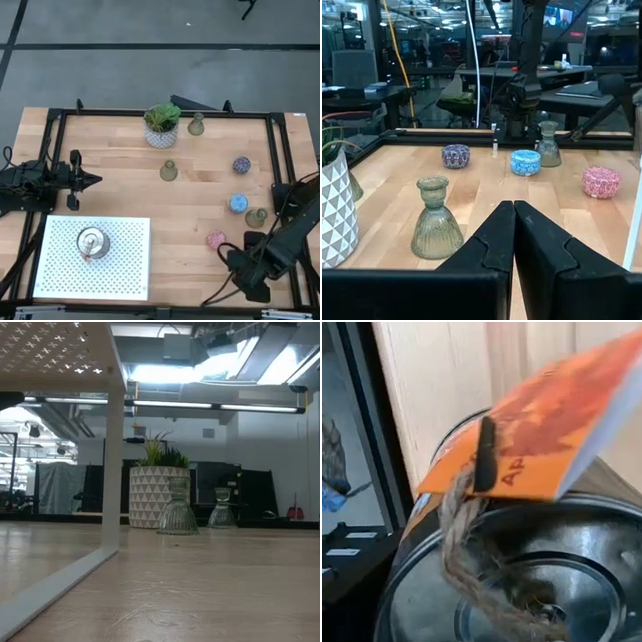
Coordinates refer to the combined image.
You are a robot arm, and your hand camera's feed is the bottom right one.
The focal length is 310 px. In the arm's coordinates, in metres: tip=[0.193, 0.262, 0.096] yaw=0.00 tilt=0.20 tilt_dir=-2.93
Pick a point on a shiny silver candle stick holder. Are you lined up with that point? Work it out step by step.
Shiny silver candle stick holder: pixel (548, 583)
Where the gripper would land: (526, 543)
Error right in the picture ≈ 0.009 m
Error up in the picture ≈ 0.009 m (measured parallel to the ground, though from here the point appears below the landing spot)
Picture right, in the arm's axes = (cos(yaw), sin(yaw)) = (cos(0.00), sin(0.00)) = (1.000, 0.000)
Picture up, in the arm's axes = (-sin(yaw), cos(yaw)) = (0.000, 1.000)
Move = error right × picture right + error up × picture up = 0.009 × (1.000, 0.000) + 0.009 × (0.000, 1.000) = (0.009, 0.009) m
Goal = tip + move = (0.193, 0.262) + (0.009, 0.009) = (0.202, 0.271) m
Length of the move = √(0.009² + 0.009²) = 0.013 m
Lined up (within 0.02 m)? 0.013 < 0.02, so yes
